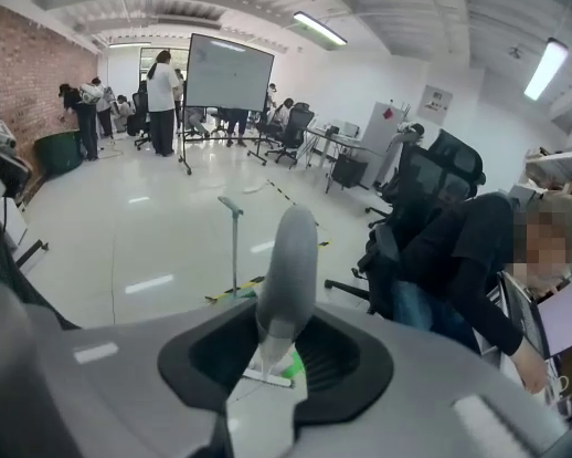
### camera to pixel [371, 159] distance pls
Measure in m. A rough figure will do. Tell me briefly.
Looks like 2.8 metres.

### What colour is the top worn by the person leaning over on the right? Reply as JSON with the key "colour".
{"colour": "black"}

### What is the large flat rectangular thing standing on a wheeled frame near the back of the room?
It is a whiteboard on a rolling stand.

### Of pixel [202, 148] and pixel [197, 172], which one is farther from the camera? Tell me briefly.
Pixel [202, 148], by depth.

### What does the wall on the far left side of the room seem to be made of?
Reddish brick

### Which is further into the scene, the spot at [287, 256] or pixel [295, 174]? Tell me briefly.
Pixel [295, 174] is further.

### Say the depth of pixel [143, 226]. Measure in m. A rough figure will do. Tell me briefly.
Roughly 1.2 metres.

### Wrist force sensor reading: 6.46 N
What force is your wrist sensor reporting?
My wrist force sensor is reporting 6.46 N.

